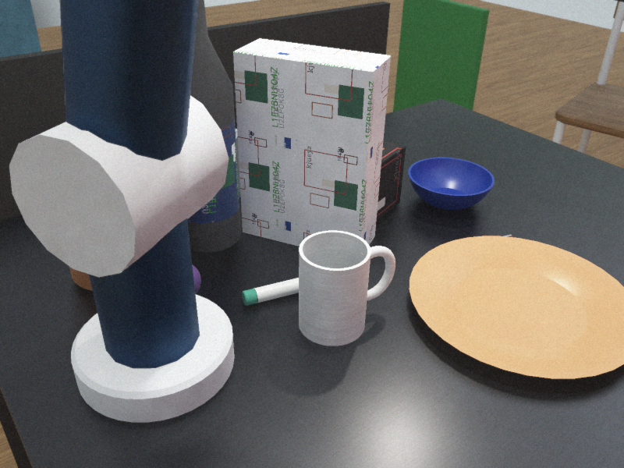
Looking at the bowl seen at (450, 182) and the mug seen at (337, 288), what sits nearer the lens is the mug.
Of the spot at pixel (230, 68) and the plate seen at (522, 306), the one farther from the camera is the spot at pixel (230, 68).
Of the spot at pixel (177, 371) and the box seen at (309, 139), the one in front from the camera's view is the spot at pixel (177, 371).
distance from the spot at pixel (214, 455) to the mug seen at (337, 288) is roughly 17 cm
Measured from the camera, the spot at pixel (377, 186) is 69 cm away.
